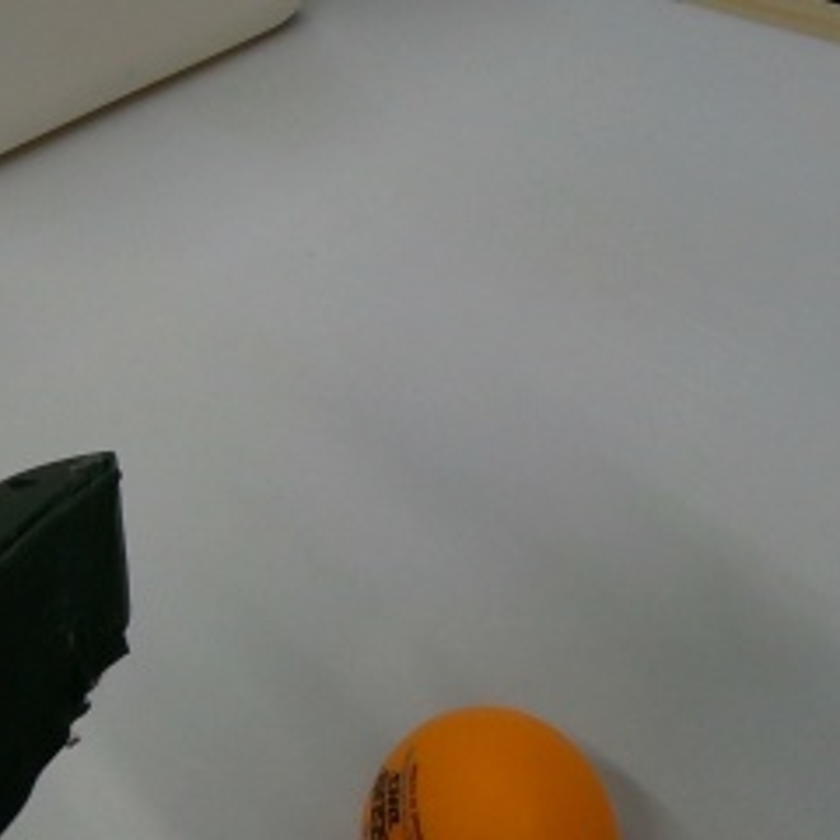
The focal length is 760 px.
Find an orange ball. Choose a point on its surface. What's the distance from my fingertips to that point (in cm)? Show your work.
Where the fingertips would meet: at (478, 463), depth ≈ 11.2 cm
Orange ball: at (488, 778), depth ≈ 11.0 cm
Forward = object depth − fingertip depth = 11.0 − 11.2 = -0.2 cm
Right of the fingertips ≈ 0.1 cm
Down from the fingertips ≈ 4.6 cm
Distance = √(forward² + right² + down²) = √((-0.2)² + 0.1² + 4.6²) = 4.6 cm
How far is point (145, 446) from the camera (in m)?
0.198
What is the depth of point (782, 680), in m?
0.151
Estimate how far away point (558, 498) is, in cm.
18.1
